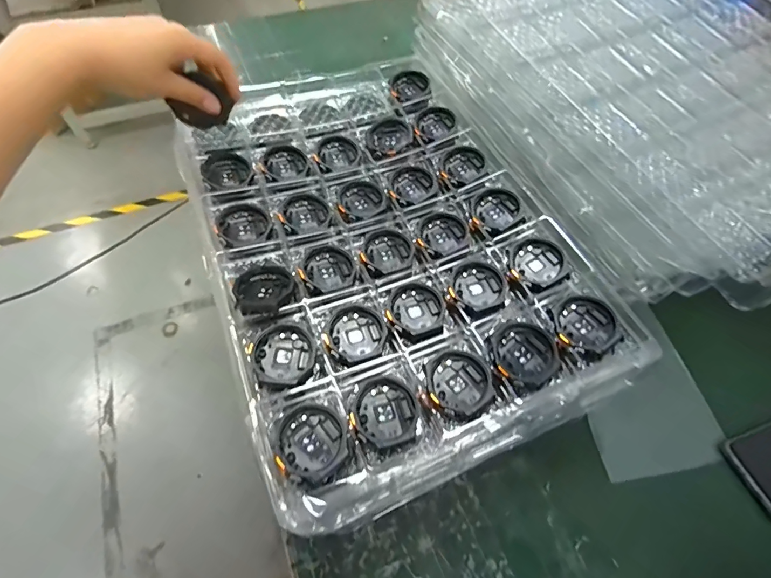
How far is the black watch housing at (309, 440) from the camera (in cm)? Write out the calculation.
Edge pixels: (313, 404), (313, 485)
Real size ≈ 5.6 cm
Size in the image = 485 - 404 = 81 px
Focal length ≈ 410 px
Distance from the camera = focal length · real size / size in the image = 410 · 5.6 / 81 = 28.3 cm
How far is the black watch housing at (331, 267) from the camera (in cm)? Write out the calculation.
Edge pixels: (302, 279), (353, 262)
Real size ≈ 4.8 cm
Size in the image = √((353 - 302)² + (279 - 262)²) = 54 px
Distance from the camera = focal length · real size / size in the image = 410 · 4.8 / 54 = 36.4 cm
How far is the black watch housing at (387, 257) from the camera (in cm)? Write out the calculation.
Edge pixels: (360, 254), (414, 254)
Real size ≈ 5.0 cm
Size in the image = 414 - 360 = 54 px
Distance from the camera = focal length · real size / size in the image = 410 · 5.0 / 54 = 38.0 cm
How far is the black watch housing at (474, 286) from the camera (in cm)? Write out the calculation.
Edge pixels: (458, 266), (496, 310)
Real size ≈ 5.1 cm
Size in the image = √((496 - 458)² + (310 - 266)²) = 58 px
Distance from the camera = focal length · real size / size in the image = 410 · 5.1 / 58 = 36.1 cm
